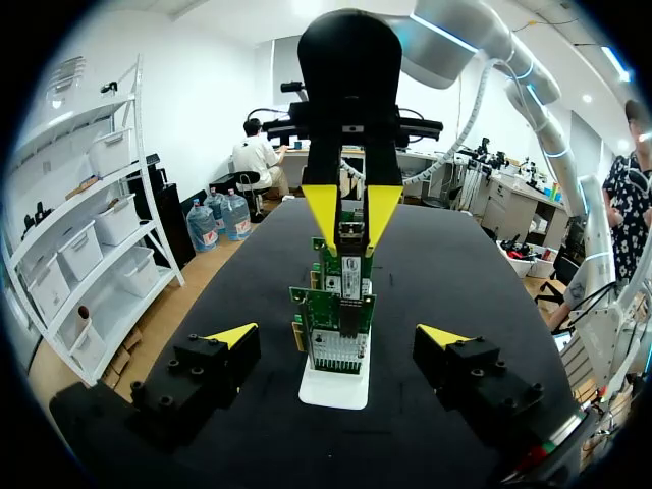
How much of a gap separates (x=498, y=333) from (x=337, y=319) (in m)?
0.303

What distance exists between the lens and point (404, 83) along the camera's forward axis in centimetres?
212.9

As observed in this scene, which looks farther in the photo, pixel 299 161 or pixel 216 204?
pixel 299 161

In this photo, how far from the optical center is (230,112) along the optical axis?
2190 mm

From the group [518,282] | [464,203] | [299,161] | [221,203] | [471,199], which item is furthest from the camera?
[299,161]

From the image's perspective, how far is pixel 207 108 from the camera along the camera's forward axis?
5.825 ft

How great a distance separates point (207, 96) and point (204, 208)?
1.448 metres

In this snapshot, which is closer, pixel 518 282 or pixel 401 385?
pixel 401 385

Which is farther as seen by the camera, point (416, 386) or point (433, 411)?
point (416, 386)

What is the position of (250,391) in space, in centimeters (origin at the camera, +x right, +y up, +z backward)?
(-10.6, -17.6, -20.6)

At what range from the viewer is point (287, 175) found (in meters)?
2.933

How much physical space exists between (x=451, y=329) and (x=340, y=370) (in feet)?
0.645

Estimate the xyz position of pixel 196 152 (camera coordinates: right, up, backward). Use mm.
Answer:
(-1559, 1081, -1843)

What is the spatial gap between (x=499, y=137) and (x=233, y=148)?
3.558 m

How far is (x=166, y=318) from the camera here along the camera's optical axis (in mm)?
1078

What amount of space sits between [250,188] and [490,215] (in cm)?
246.0

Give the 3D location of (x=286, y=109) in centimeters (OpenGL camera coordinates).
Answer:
(-72.8, 207.3, -263.8)

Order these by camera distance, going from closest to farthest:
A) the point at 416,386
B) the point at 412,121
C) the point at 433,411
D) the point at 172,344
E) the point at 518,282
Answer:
the point at 412,121, the point at 433,411, the point at 416,386, the point at 172,344, the point at 518,282

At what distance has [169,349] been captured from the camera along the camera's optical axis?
0.757 ft

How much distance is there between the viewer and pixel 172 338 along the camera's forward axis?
0.249m

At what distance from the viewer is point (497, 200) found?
157.1 cm

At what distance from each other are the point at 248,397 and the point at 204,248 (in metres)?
1.927

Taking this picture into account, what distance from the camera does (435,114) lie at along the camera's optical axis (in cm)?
228.1
